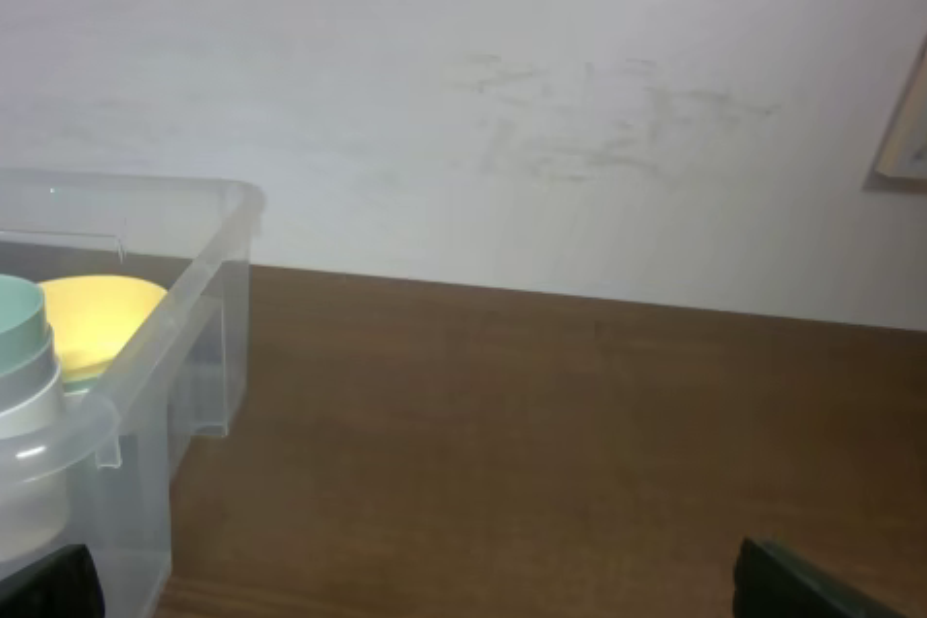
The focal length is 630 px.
sideways move needed to align with the yellow bowl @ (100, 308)? I need it in cm. left: 19.9
